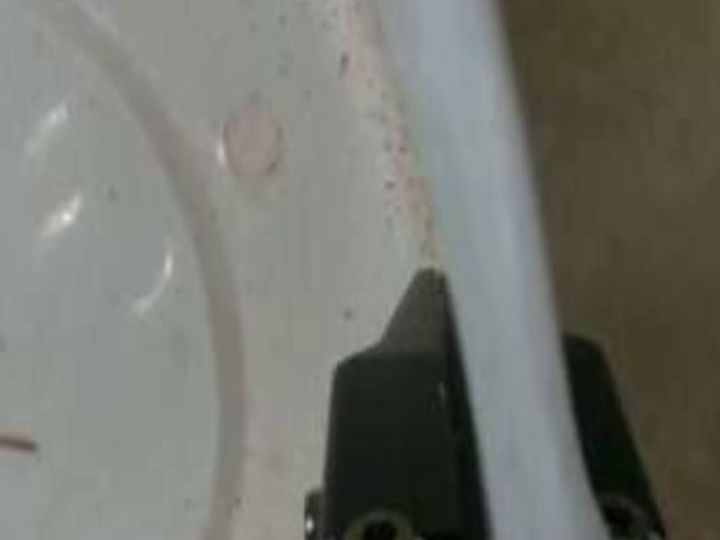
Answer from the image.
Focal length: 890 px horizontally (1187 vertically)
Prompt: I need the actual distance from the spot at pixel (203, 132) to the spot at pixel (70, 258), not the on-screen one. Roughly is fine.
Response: 32 mm

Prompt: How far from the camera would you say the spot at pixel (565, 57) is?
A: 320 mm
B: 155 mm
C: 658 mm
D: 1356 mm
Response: C

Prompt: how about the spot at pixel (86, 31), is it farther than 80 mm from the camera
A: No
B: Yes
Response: B

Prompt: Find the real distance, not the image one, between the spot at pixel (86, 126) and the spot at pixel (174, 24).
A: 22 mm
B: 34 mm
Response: A

